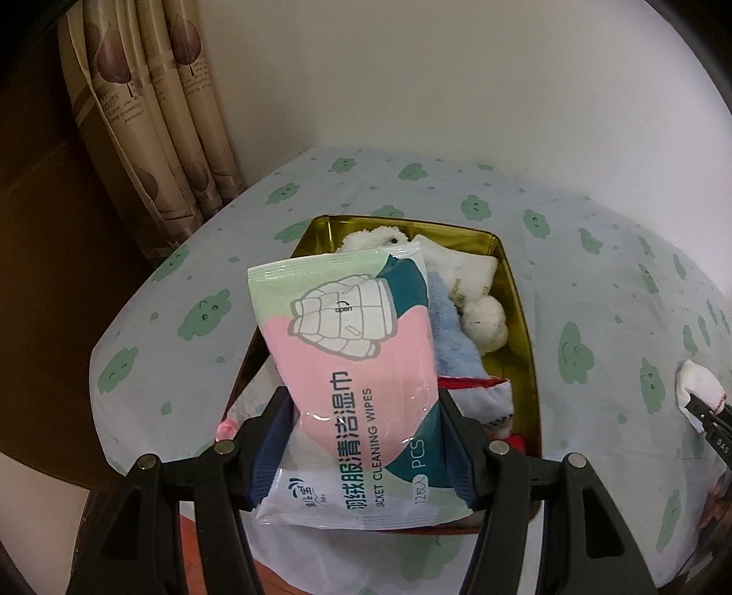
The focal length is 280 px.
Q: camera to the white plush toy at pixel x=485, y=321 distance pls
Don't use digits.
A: Eighteen centimetres
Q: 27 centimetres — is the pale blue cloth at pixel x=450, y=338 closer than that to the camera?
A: Yes
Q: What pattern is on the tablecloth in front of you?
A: The pale tablecloth is printed with scattered green blob-like shapes, some with faces.
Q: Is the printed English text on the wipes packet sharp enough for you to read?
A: Yes, the packet is in focus enough to read words such as "JACKET CLEANING WIPES".
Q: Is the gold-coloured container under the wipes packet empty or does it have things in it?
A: It has things in it, including soft, fluffy items.
